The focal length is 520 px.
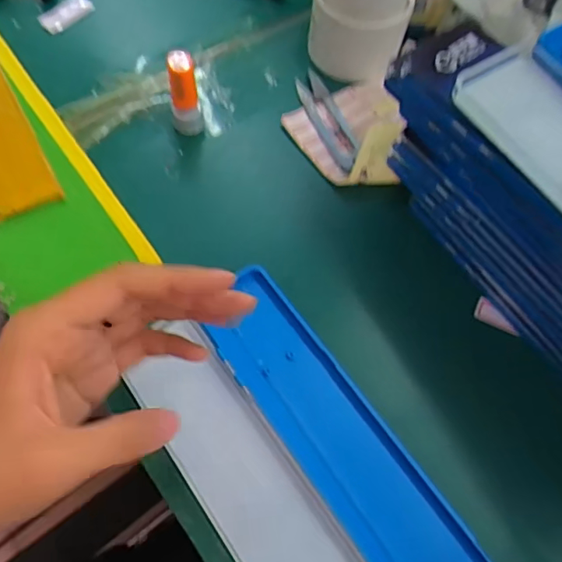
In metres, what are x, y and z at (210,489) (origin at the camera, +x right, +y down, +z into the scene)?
(-0.039, 0.115, 0.287)

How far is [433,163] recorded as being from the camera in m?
0.317

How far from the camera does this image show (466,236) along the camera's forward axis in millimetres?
330

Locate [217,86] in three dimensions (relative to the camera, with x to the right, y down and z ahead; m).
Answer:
(-0.051, -0.156, 0.414)

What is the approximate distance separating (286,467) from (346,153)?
0.744ft

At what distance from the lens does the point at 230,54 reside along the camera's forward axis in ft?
1.407

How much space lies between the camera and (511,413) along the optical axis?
35.2 cm

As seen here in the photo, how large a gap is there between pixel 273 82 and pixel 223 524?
32.3 cm

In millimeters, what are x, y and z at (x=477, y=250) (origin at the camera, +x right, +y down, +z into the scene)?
(125, -20, 328)

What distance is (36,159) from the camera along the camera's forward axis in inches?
13.27

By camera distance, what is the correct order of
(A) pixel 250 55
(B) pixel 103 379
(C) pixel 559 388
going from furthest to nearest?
(A) pixel 250 55
(C) pixel 559 388
(B) pixel 103 379

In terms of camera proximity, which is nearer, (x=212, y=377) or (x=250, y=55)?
(x=212, y=377)

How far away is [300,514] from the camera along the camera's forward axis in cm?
28.0

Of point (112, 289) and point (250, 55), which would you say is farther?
point (250, 55)

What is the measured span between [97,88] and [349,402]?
30.9 centimetres

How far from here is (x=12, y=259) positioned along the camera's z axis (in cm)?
31.1

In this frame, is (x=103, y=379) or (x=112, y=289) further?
(x=103, y=379)

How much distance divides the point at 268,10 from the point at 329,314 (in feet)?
0.898

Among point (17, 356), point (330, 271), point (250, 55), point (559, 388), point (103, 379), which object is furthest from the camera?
point (250, 55)

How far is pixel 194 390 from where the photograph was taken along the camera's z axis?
0.305 m

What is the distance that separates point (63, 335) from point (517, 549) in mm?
266

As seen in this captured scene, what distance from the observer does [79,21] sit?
443 millimetres

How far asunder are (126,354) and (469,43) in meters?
0.248
